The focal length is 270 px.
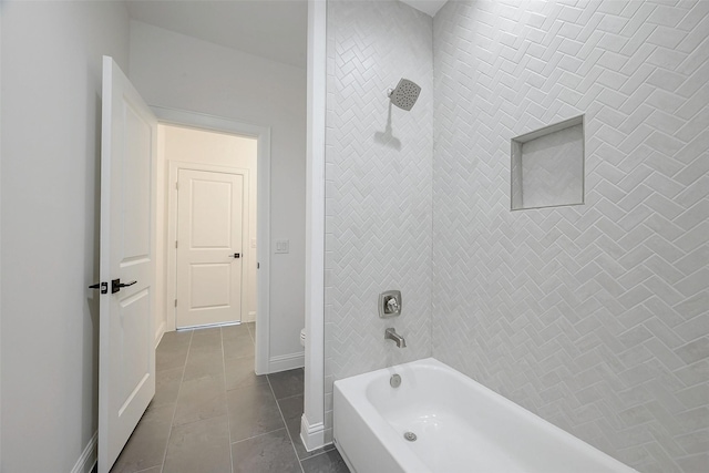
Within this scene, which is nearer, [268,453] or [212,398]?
[268,453]

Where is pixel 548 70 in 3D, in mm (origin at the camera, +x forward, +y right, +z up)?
(1132, 828, 708)

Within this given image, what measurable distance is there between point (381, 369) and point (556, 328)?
93cm

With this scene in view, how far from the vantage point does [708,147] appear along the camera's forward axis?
2.50ft

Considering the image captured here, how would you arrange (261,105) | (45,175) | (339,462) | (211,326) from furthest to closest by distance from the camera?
(211,326)
(261,105)
(339,462)
(45,175)

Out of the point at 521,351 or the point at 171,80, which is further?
the point at 171,80

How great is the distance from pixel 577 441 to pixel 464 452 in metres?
0.47

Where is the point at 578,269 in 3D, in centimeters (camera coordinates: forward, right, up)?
(104, 88, -13)

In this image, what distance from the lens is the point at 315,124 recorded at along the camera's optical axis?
143 cm

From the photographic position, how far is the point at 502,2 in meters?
1.32

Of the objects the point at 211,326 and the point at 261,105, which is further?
the point at 211,326

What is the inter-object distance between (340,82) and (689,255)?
1.58m

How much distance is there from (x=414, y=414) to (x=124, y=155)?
7.06ft

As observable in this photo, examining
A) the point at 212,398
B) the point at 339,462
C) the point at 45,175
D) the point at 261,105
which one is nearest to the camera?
the point at 45,175

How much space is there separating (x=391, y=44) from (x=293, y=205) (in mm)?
1427

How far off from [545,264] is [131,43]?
9.82 feet

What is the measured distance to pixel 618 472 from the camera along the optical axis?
2.92ft

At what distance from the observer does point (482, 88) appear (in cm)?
142

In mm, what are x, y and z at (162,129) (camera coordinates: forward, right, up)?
(3154, -2281, 1275)

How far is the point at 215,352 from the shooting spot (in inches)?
104

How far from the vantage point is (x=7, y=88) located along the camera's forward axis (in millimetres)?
843

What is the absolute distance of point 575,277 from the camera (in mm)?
1052

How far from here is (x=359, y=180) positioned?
153 cm
